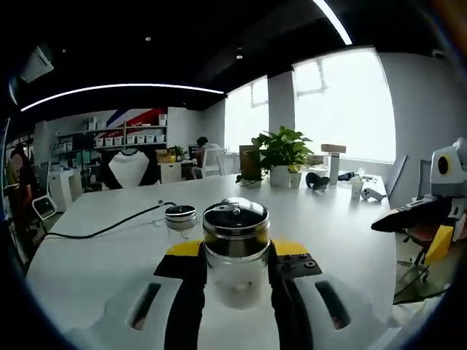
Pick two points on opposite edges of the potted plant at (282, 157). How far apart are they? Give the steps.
Physical span ≈ 30.6 cm
Edges: (260, 166), (308, 149)
Apparent span = √((308 − 260)² + (166 − 149)²) = 51 px
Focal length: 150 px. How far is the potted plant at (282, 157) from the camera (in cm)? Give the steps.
Distance from the camera = focal length × physical span / apparent span = 150 × 30.6 / 51 = 90.0 cm
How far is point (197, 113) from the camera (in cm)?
491.4
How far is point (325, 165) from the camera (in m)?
1.635
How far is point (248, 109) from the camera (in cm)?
336.4
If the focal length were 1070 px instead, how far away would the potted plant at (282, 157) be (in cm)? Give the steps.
Distance from the camera = focal length × physical span / apparent span = 1070 × 30.6 / 51 = 642.0 cm
